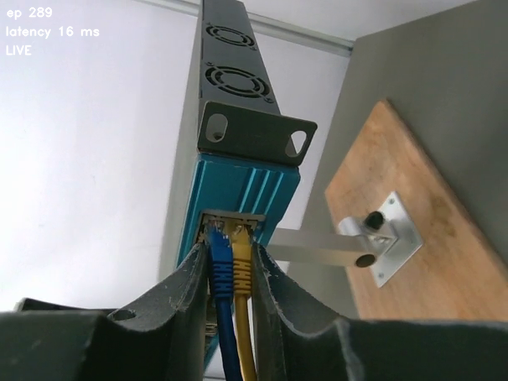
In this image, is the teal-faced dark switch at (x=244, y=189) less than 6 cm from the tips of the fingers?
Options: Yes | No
Yes

